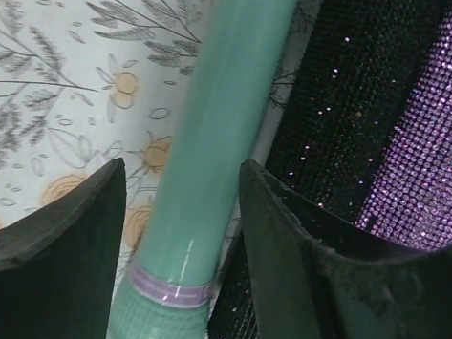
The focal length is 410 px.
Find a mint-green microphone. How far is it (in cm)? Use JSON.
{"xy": [161, 304], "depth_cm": 16.4}
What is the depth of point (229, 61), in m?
0.158
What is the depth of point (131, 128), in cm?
20.0
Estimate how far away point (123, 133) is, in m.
0.201
